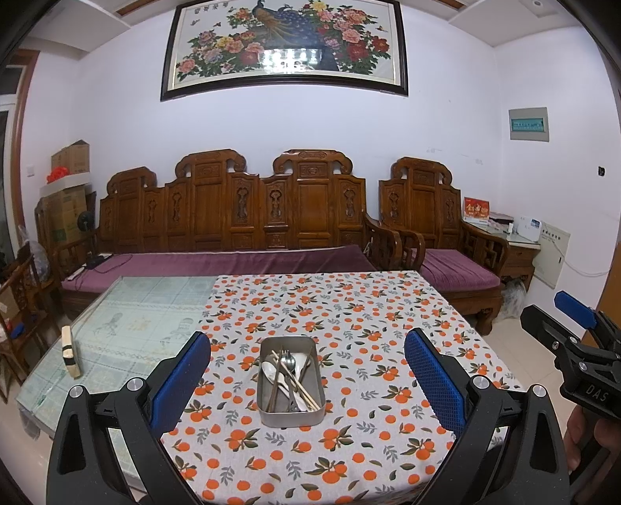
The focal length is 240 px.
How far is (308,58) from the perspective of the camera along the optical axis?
1290 mm

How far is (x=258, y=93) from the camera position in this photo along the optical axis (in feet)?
4.503

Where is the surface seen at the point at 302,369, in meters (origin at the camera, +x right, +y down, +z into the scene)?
(-0.018, 0.249, 0.477)

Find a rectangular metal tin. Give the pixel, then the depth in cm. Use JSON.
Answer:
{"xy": [290, 418], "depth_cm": 34.2}

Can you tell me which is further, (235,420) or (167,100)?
(167,100)

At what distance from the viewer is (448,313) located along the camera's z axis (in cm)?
69.5

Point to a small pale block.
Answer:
(70, 353)

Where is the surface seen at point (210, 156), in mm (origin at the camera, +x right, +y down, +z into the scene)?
(-673, -655, 1456)

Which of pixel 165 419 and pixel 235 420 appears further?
pixel 235 420

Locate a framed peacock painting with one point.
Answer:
[285, 47]

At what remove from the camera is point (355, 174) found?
1595 mm

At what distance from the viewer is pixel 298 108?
4.693 feet

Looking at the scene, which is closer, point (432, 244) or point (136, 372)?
point (136, 372)

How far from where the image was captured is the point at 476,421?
4.6cm

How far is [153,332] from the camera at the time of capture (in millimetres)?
577

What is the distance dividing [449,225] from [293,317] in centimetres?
150.8

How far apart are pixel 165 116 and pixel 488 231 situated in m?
2.504

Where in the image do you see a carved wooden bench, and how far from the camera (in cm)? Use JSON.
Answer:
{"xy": [238, 217], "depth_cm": 153.8}

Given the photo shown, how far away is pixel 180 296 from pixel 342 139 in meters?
1.366

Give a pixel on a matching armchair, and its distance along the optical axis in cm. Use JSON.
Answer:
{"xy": [435, 217], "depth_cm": 162.4}

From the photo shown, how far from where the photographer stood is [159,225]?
1.497 metres

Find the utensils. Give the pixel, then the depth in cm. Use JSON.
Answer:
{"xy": [292, 379], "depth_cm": 44.5}

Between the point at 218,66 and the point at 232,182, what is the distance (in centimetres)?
91.2
